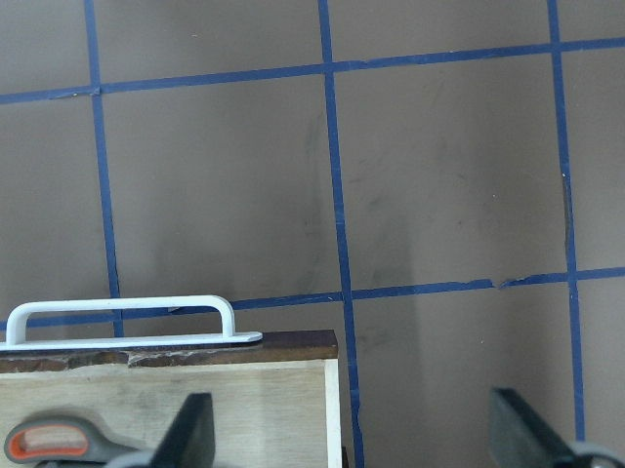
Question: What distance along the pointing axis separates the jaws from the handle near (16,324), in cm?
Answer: About 25cm

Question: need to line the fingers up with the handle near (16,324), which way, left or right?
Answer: Left

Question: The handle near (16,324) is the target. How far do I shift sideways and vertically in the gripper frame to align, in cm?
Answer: Left by 29cm / down by 5cm

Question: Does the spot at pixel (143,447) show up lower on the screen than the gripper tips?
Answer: Yes

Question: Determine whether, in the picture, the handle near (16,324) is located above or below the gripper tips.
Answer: Above

